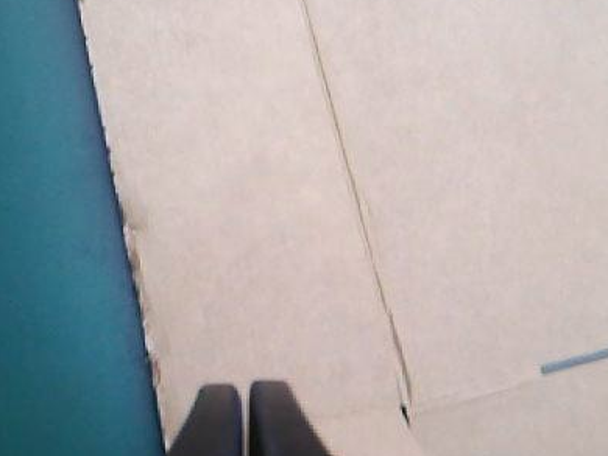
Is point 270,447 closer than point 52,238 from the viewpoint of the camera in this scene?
Yes

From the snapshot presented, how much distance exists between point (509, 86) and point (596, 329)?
0.365 feet

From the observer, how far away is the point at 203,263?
0.32 metres

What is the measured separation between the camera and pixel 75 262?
1.009 ft

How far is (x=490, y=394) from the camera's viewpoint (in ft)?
1.05

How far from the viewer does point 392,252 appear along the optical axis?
328 millimetres

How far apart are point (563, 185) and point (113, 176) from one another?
19.4 cm

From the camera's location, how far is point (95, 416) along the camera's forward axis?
29.6cm

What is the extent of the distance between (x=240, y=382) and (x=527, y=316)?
123mm

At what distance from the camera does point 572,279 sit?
0.34 metres

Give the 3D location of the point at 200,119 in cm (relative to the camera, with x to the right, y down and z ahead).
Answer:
(-4.4, -4.7, 32.8)

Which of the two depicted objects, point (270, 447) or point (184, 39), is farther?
point (184, 39)

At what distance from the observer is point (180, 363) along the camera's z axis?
0.30 metres

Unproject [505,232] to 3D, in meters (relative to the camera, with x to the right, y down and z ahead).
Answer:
(0.085, 0.002, 0.338)

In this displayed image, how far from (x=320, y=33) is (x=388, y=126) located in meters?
0.05

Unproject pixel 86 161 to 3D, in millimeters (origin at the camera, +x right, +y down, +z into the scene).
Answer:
(-91, -28, 317)

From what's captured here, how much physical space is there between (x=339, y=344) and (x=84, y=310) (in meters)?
0.10

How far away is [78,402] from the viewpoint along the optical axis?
29.7 centimetres

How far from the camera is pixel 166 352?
305 millimetres

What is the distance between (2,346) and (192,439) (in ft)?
0.75

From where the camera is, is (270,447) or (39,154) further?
(39,154)
